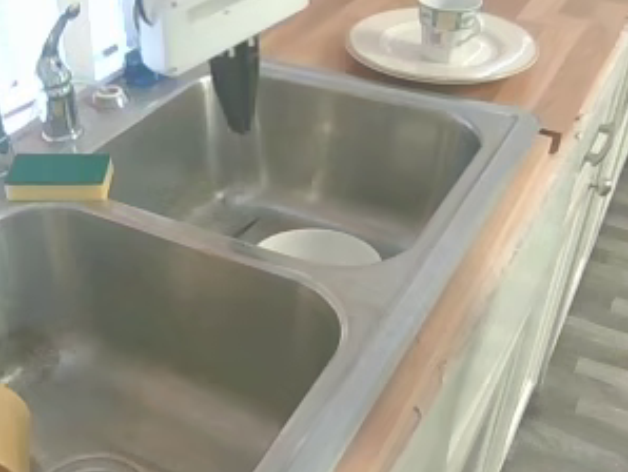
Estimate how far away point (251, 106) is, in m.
0.826
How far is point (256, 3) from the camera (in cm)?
77.0
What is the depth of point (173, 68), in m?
0.723
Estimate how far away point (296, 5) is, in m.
0.812
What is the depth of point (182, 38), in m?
0.718
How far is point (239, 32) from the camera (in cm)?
76.7
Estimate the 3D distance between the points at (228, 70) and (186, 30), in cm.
7.9
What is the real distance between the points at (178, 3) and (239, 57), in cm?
10.8
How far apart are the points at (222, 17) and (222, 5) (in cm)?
1.1
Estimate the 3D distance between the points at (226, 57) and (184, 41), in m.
0.067
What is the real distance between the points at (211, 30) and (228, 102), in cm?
9.3
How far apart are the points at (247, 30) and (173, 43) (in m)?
0.093
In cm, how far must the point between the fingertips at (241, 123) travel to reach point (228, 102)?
3.4
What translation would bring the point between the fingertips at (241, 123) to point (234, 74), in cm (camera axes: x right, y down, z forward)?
-0.8, -4.1, -4.7
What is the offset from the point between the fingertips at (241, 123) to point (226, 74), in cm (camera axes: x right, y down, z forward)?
-1.6, -4.0, -5.2
